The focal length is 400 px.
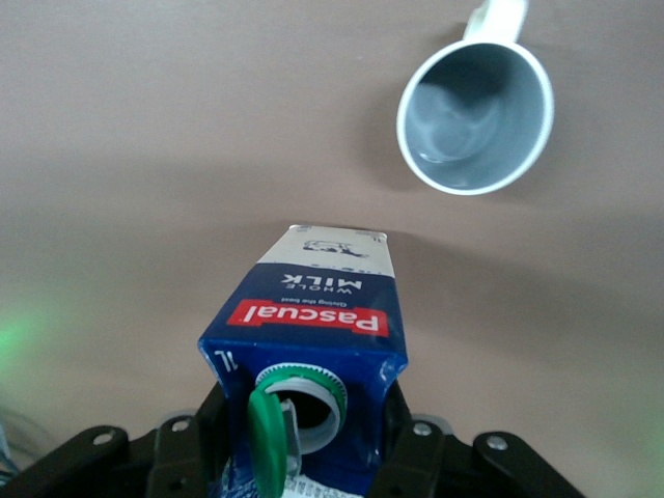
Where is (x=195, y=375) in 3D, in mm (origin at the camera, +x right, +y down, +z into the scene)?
(-153, 133, 439)

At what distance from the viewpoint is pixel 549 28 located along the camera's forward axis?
0.278 m

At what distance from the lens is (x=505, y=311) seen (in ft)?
1.183

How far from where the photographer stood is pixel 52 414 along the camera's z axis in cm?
49.4

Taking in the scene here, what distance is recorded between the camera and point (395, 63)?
0.299m

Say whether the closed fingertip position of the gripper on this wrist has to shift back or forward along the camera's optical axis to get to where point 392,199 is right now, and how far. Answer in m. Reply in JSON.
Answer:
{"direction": "forward", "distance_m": 0.173}

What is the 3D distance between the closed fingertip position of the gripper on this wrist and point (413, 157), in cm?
15.3

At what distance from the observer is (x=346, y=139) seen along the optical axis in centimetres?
32.4

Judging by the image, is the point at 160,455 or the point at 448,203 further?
the point at 448,203

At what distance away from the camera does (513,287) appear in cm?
35.1

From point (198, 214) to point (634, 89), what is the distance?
14.07 inches

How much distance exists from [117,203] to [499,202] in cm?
34.0

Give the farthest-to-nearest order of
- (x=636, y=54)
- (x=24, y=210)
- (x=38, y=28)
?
(x=24, y=210) → (x=38, y=28) → (x=636, y=54)

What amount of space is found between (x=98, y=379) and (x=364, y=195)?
14.85 inches

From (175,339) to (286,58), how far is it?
0.298 m

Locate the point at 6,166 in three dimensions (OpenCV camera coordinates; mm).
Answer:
(-308, -82, 374)

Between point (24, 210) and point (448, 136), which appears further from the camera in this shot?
point (24, 210)

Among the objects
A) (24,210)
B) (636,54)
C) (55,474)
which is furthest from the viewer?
(24,210)

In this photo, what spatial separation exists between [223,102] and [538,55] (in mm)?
241

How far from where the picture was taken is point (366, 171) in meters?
0.332

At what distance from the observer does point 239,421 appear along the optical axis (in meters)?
0.133

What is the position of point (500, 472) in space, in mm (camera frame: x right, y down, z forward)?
(40, 52, 95)

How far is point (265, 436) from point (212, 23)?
307mm

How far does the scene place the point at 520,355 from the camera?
14.74 inches

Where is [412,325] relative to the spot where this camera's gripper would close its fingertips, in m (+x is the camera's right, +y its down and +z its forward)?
(0.083, 0.005, 0.213)

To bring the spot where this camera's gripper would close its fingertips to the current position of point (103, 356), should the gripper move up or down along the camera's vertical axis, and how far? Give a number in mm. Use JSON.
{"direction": "down", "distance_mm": 53}
